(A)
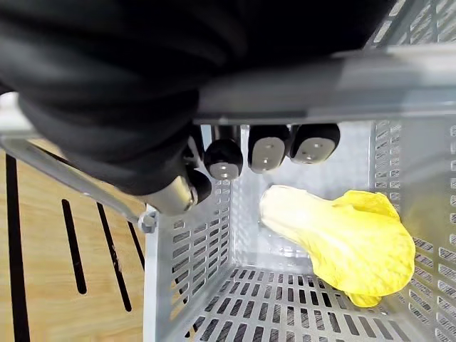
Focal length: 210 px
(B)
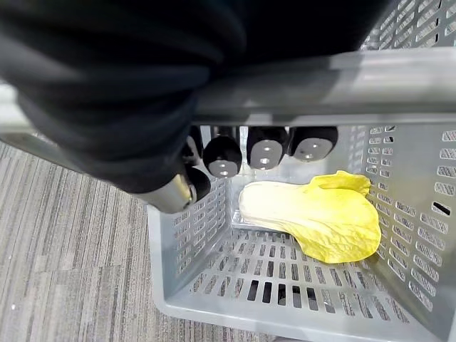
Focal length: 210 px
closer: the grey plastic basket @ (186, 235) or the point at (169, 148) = the point at (169, 148)
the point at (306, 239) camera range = 29.9 cm
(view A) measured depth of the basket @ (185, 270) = 23.9 cm
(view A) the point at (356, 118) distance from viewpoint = 6.1 cm
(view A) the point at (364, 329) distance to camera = 21.3 cm
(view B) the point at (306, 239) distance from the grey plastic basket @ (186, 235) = 16.8 cm
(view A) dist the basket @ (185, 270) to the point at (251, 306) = 9.4 cm
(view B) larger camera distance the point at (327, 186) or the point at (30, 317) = the point at (30, 317)
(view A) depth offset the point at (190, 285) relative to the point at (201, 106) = 18.3 cm
